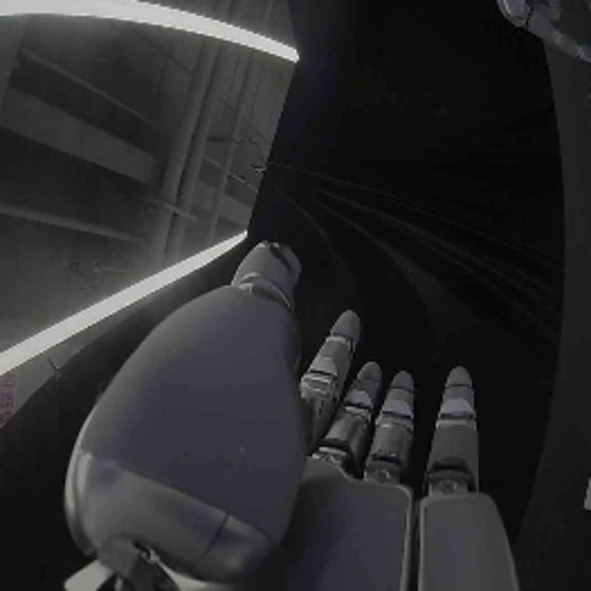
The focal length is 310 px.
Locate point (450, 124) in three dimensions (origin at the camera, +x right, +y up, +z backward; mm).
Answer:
(596, 499, -1022)

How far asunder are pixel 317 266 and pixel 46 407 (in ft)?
3.087

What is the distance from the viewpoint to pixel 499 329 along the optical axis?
78.8 centimetres

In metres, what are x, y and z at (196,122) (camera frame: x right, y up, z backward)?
(-0.735, 1.058, -2.119)

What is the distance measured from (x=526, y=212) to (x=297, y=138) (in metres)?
0.968

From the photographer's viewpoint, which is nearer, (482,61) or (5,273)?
(482,61)

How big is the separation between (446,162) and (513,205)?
0.268 meters

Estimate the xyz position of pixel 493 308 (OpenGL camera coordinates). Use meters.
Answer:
(0.581, -0.037, -0.814)

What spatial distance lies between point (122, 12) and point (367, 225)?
4.027 ft

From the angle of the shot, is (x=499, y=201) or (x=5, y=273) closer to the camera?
(x=499, y=201)

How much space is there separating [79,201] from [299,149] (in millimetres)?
1606

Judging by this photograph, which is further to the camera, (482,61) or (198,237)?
(198,237)

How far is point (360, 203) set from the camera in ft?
3.670

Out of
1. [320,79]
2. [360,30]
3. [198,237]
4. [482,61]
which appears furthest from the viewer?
[198,237]

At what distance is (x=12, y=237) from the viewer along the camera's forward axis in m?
1.406

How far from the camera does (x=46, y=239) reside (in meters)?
1.627

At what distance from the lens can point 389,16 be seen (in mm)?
906

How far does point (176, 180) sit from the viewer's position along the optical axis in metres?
2.088

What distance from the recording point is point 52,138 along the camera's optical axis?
133.4cm

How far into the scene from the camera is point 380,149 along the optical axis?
3.779 feet

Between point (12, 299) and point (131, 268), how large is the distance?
3.240ft

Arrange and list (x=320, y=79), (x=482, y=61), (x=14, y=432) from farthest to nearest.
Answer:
(x=320, y=79)
(x=482, y=61)
(x=14, y=432)

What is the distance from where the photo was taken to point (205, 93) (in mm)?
2117
